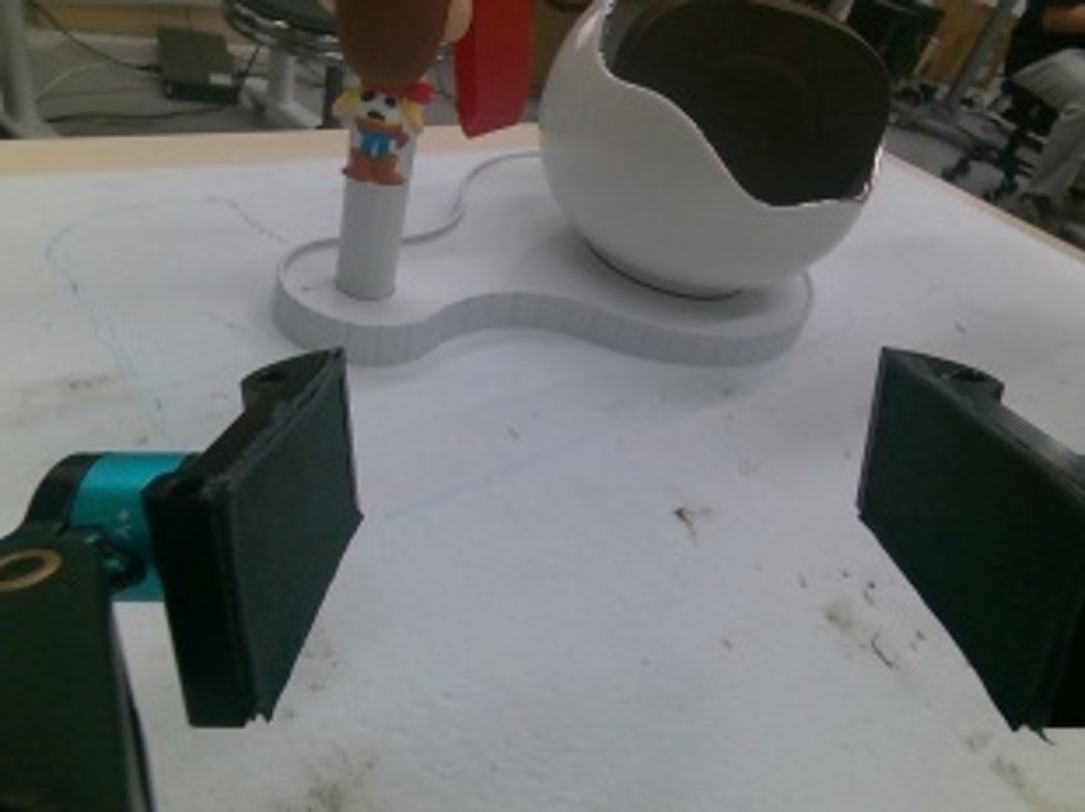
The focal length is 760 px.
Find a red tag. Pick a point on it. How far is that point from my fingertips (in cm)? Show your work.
Where the fingertips would meet: at (607, 442), depth ≈ 11.4 cm
Red tag: at (495, 50), depth ≈ 21.8 cm
Ahead = object depth − fingertip depth = 21.8 − 11.4 = 10.4 cm
Right of the fingertips ≈ -2.3 cm
Down from the fingertips ≈ -10.6 cm
Straight-line distance = √(ahead² + right² + down²) = √(10.4² + (-2.3)² + (-10.6)²) = 15.0 cm
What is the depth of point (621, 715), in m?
0.17
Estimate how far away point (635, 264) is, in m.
0.30
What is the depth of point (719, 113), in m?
0.27
